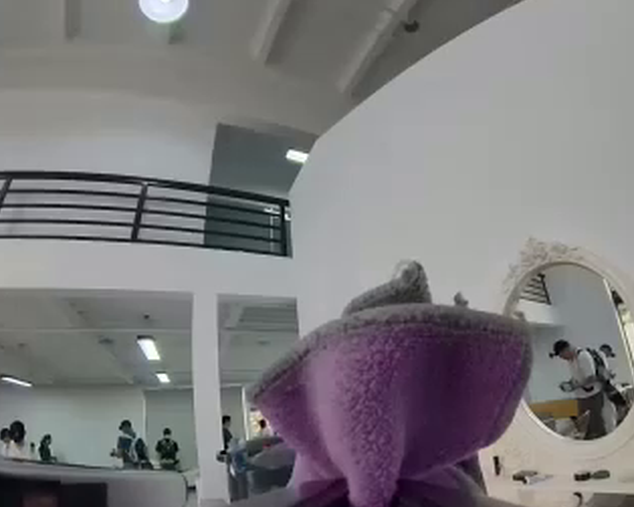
Q: Please tell me whether the point at (221, 235) or the point at (150, 281) is farther from the camera.
A: the point at (221, 235)
Q: How far is the point at (259, 170) from where the picture was taken? Roughly is fine. Spell it out.
A: four hundred eighteen centimetres
Q: the depth at the point at (624, 374)? Roughly is fine. Spell it out.
A: fifty-three centimetres
Q: does the point at (267, 146) sit closer to the lens than the point at (485, 170) does
A: nope
Q: What's the spatial distance between the point at (259, 170) and the point at (624, 374)? Roughly is fine. Spell it out.
A: four hundred twenty-two centimetres
Q: Quick check: how far is the point at (554, 376) from the point at (150, 281)? Roughly is fine. Spell it out.
A: two hundred seventy-nine centimetres
Q: Estimate the distance from the camera to the point at (554, 376). Roughly is fine. Spell it out.
A: seventy-two centimetres
Q: What's the distance between the point at (267, 146) and the point at (485, 170)? Roughly is fine. Spell it out.
A: three hundred sixty-eight centimetres
